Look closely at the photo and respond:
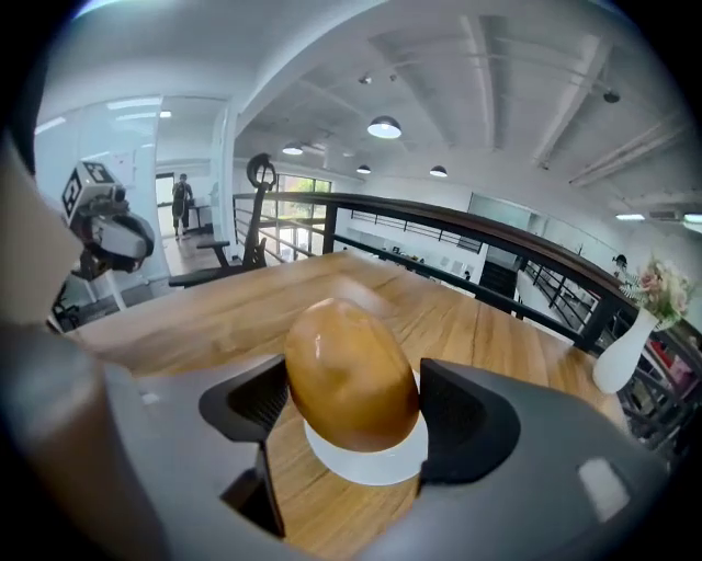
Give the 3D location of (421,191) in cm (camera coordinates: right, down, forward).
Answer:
(237.8, -304.5, 515.3)

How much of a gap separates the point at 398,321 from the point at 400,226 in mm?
6410

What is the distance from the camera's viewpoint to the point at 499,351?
0.243 m

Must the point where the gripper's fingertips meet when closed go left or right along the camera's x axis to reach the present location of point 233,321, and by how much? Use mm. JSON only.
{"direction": "left", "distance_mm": 201}

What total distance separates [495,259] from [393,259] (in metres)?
5.872

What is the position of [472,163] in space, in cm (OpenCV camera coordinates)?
(365.7, -353.9, 384.8)

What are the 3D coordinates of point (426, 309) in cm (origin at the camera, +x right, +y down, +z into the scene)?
(16.4, 7.0, 35.3)

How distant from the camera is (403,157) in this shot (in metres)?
4.942

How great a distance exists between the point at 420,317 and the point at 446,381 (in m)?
0.284

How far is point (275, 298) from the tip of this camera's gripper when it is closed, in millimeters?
264

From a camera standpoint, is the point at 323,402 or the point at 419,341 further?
the point at 419,341

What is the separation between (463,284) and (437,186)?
19.155ft

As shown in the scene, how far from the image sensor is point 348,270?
1.606 ft

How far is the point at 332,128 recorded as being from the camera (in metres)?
3.967

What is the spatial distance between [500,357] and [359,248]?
673 millimetres

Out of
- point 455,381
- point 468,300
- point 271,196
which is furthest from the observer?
point 271,196

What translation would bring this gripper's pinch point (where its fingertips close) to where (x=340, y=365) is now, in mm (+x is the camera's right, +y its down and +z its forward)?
(2, -16, -41)

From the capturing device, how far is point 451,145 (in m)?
3.906

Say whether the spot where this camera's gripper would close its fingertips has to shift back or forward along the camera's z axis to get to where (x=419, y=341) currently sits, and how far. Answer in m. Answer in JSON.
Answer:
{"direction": "forward", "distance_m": 0.157}

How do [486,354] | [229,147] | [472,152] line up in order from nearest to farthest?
[486,354] → [229,147] → [472,152]

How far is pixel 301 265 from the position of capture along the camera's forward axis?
0.479 meters

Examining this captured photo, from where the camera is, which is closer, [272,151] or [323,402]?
[323,402]

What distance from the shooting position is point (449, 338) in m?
0.274

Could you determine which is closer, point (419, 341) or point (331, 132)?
point (419, 341)

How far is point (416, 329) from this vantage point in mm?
291

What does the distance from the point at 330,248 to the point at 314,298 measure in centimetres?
65.9

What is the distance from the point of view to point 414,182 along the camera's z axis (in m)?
5.177
